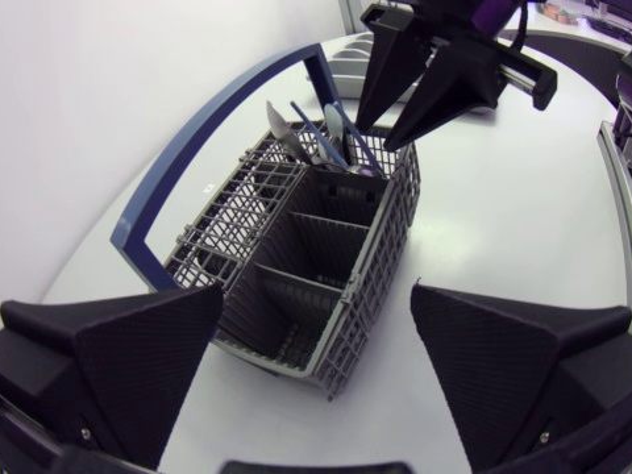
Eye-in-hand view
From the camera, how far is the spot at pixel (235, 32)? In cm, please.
70.3 centimetres

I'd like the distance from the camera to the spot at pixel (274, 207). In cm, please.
23.2 centimetres

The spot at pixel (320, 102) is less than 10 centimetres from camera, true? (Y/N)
N

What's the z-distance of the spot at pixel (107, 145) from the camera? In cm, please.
51.9 centimetres

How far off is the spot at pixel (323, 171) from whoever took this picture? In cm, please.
24.8 centimetres

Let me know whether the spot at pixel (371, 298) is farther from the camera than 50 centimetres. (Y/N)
N

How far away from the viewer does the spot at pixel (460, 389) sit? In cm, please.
7.2 centimetres

